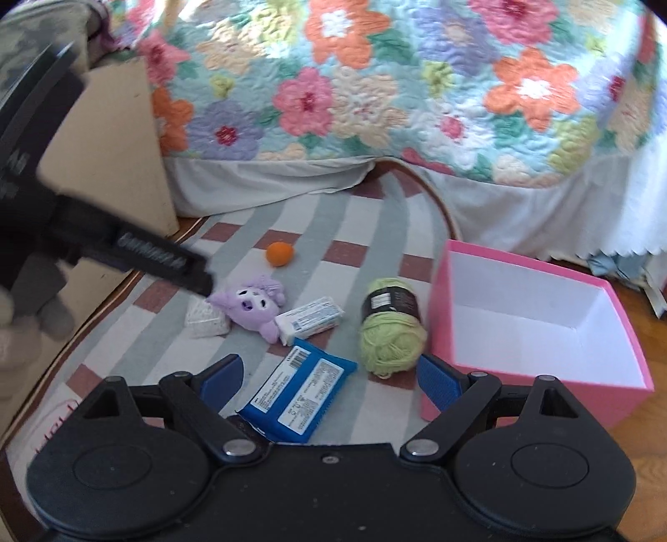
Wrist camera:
depth diff the spot at pixel x=214, y=110 - the spot at pixel x=348, y=489 - 48 centimetres.
larger camera distance the spot at pixel x=157, y=294 or the spot at pixel x=382, y=310 - The spot at pixel x=157, y=294.
more distant of the spot at pixel x=584, y=341 / the spot at pixel x=537, y=500 - The spot at pixel x=584, y=341.
the spot at pixel x=183, y=65 distance to camera - 45 centimetres.
3D distance between the spot at pixel x=214, y=110 and the spot at pixel x=183, y=65 - 13 centimetres.
